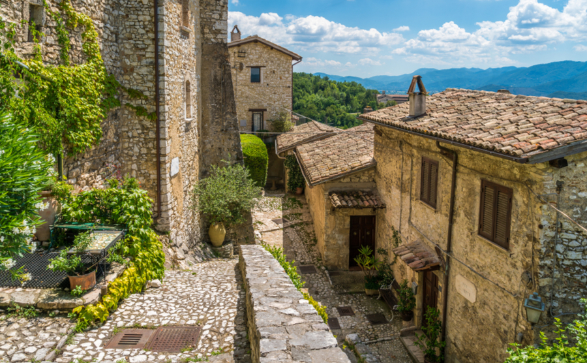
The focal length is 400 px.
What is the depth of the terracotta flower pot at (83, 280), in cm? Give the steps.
Edges: (69, 284), (95, 279)
Real span ≈ 35.8 cm
Apparent span = sqrt((95 - 69)^2 + (284 - 279)^2) = 26 px
Depth = focal length * real span / apparent span = 400 * 35.8 / 26 = 550.8 cm
